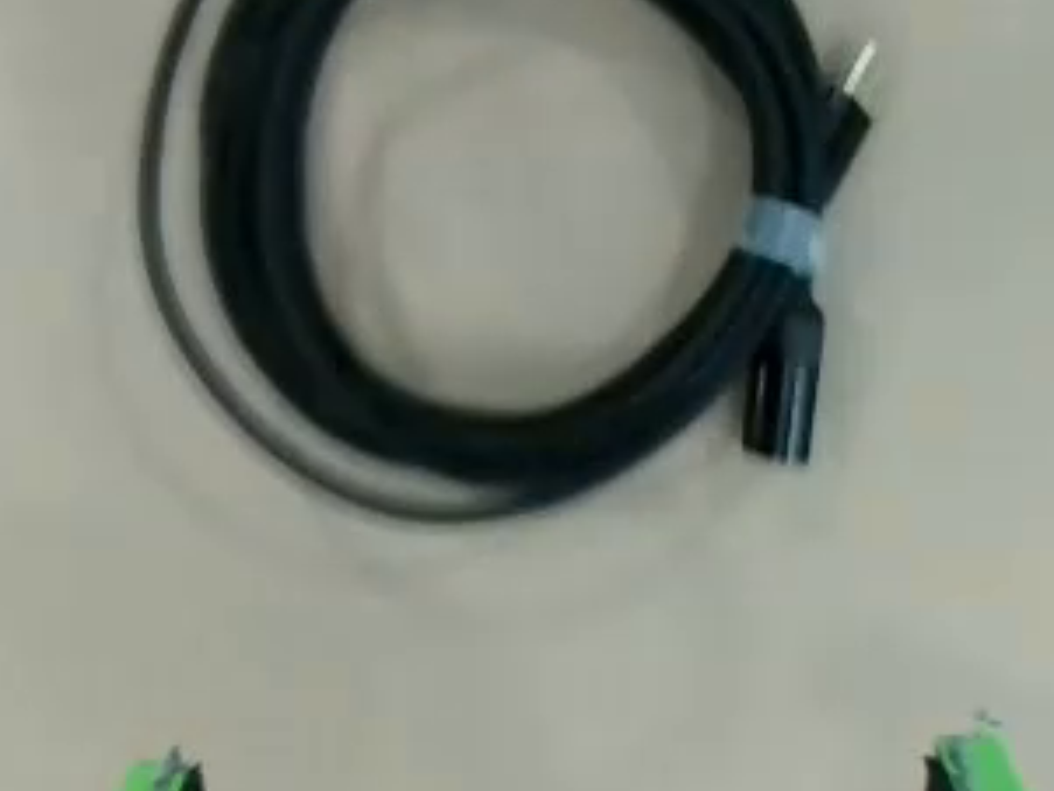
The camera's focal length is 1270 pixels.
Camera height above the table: 0.27m
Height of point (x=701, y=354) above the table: 0.02m
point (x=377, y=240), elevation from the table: 0.00m
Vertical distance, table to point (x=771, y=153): 0.02m
